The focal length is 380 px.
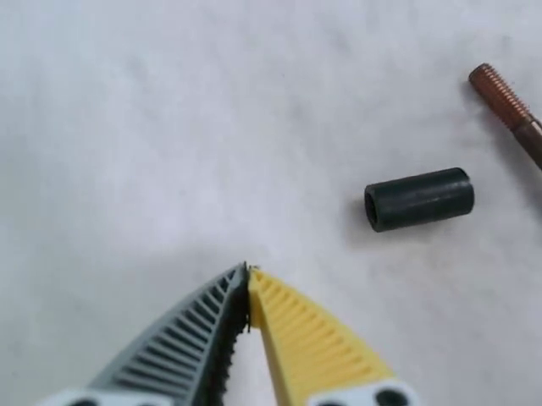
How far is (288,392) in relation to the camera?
0.080 meters

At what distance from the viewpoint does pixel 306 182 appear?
0.499ft

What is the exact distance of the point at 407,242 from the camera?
145mm

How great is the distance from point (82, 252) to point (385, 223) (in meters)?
0.116

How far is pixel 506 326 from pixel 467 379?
0.024 meters

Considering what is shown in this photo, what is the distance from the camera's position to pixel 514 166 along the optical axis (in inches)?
5.90

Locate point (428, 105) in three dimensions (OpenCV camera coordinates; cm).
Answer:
(6.4, -4.0, 15.7)

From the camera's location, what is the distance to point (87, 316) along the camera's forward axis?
144 mm

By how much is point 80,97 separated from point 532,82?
189 mm

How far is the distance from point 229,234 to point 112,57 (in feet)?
0.312

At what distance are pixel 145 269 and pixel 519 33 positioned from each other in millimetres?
183

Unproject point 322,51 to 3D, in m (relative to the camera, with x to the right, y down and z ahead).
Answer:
(0.021, -0.065, 0.164)

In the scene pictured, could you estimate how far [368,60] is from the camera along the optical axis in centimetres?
16.2

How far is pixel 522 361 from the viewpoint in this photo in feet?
0.440

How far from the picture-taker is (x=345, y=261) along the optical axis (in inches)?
5.69

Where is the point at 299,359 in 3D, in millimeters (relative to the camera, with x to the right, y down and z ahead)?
(6, 36, 88)

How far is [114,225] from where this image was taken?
0.497 feet

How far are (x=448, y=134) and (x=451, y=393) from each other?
0.316 ft

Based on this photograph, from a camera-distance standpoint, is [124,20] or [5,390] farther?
[124,20]
